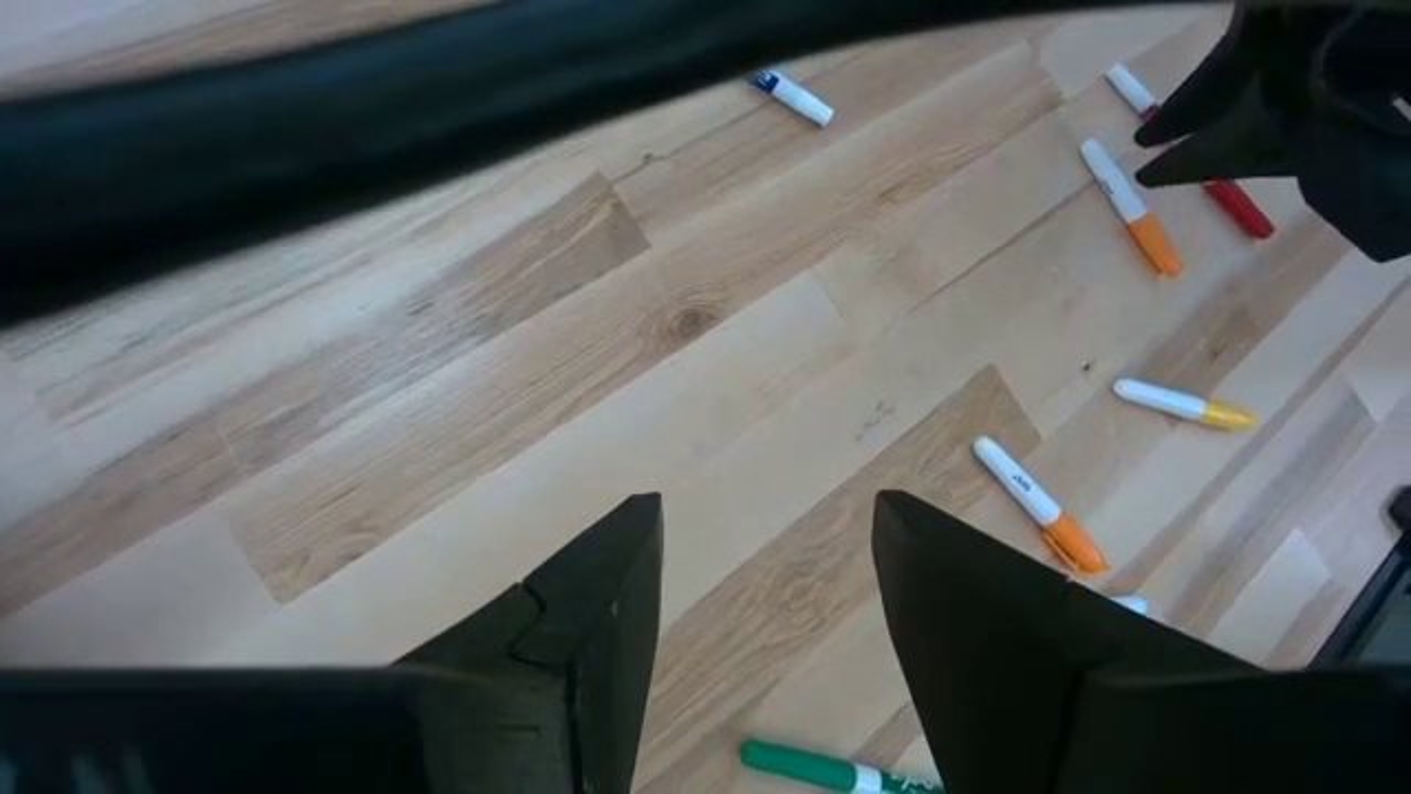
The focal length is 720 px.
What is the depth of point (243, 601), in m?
0.237
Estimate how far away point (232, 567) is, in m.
0.238
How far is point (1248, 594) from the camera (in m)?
0.367
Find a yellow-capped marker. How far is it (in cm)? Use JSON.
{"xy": [1158, 398], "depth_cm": 36.4}
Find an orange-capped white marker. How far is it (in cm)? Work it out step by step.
Pixel: (1065, 537)
Edges: (974, 442), (1099, 573)
Apparent size = √((1099 - 974)² + (573 - 442)²) = 181 px
Physical size ≈ 8.6 cm
Depth = focal length × physical size / apparent size = 720 × 8.6 / 181 = 34.2 cm
